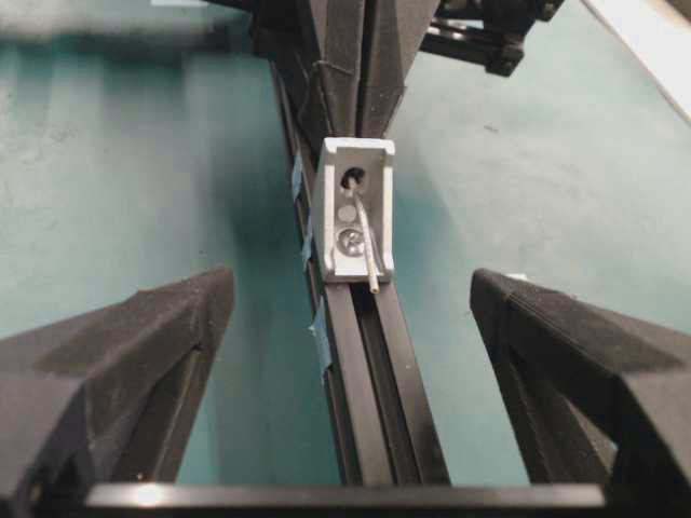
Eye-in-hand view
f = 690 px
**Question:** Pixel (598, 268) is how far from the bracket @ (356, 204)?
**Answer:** 4.6 inches

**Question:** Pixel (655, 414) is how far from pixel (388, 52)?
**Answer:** 5.3 inches

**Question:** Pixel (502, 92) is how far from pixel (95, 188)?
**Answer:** 8.1 inches

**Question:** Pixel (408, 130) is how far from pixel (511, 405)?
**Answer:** 7.4 inches

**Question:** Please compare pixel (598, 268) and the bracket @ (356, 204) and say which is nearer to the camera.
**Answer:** It's the bracket @ (356, 204).

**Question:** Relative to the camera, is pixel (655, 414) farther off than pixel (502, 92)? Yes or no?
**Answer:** no

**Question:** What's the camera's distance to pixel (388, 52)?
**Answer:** Depth: 7.7 inches.

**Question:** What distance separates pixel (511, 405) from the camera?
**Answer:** Approximately 5.5 inches.

